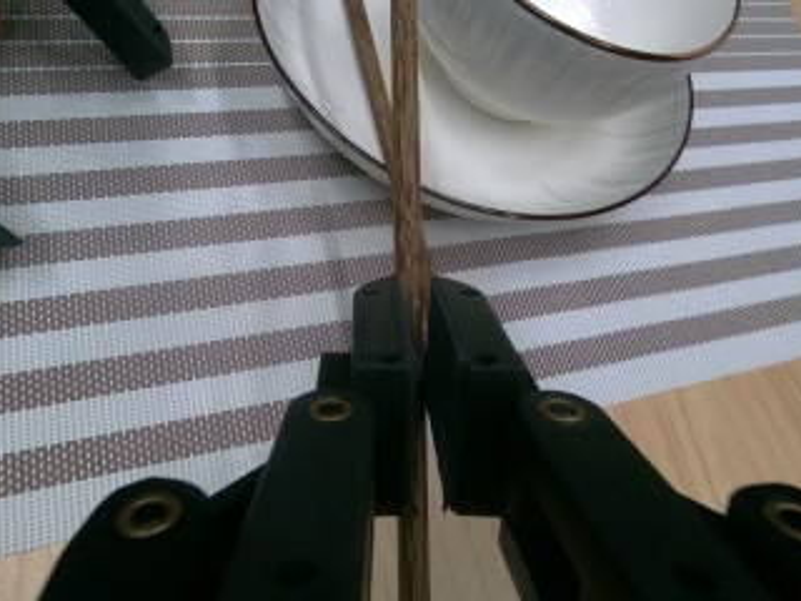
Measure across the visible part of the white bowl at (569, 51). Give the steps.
True span: about 7.9 cm
Edges: (439, 62), (694, 62)
Apparent span = 694 - 439 = 255 px
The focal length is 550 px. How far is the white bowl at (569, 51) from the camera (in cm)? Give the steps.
Distance = focal length * true span / apparent span = 550 * 7.9 / 255 = 17.0 cm
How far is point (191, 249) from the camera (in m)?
0.182
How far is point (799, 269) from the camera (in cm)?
24.2
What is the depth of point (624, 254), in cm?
22.2
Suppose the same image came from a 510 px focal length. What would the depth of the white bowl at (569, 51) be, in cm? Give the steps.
Distance = focal length * true span / apparent span = 510 * 7.9 / 255 = 15.8 cm
